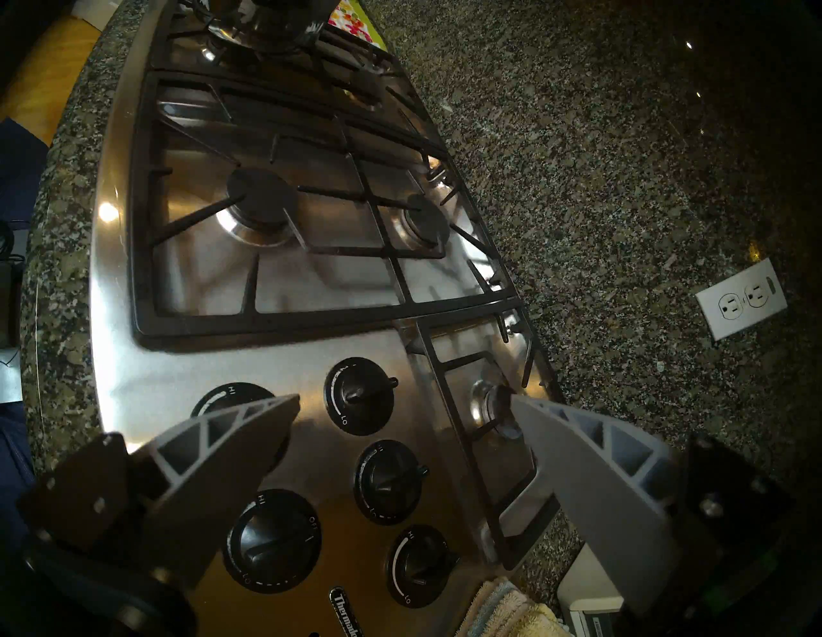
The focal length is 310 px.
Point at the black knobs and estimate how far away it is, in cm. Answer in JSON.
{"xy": [361, 395], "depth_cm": 25.9}
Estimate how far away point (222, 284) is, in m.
0.256
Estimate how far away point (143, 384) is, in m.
0.179
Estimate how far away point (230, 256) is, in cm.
27.0
